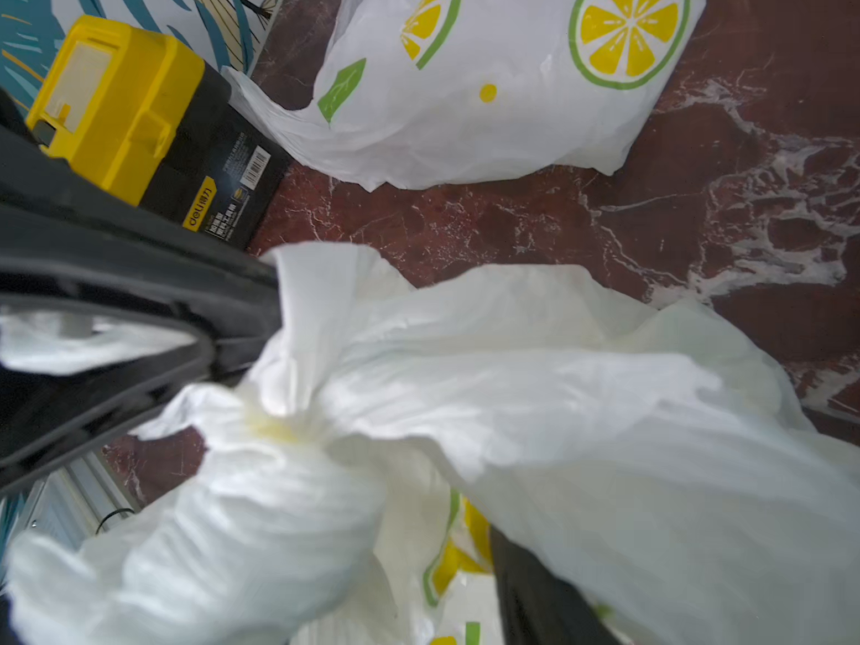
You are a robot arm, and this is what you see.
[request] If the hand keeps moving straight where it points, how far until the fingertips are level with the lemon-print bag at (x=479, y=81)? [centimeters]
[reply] 22.4 cm
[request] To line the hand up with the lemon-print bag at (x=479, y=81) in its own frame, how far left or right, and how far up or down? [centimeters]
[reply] 5.4 cm right, 10.3 cm up
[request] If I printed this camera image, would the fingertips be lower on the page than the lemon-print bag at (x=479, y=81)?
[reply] yes
